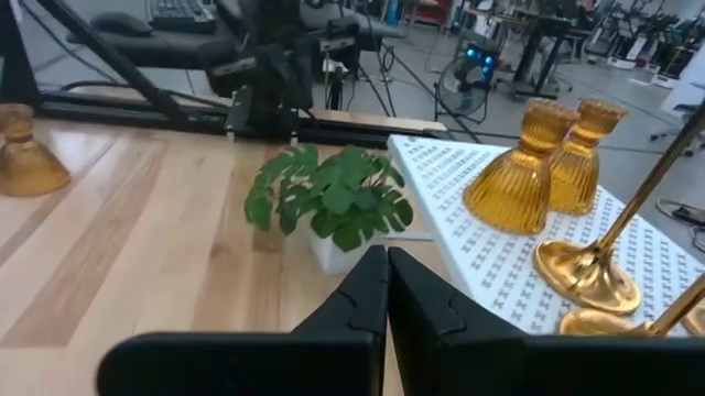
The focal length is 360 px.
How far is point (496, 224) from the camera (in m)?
0.277
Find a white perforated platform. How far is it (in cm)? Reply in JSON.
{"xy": [488, 254], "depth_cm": 24.7}
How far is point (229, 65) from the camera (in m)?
0.401
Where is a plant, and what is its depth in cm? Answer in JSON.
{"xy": [336, 188], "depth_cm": 31.2}
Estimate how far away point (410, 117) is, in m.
3.329
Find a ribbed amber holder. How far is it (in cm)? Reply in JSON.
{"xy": [505, 197], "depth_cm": 27.6}
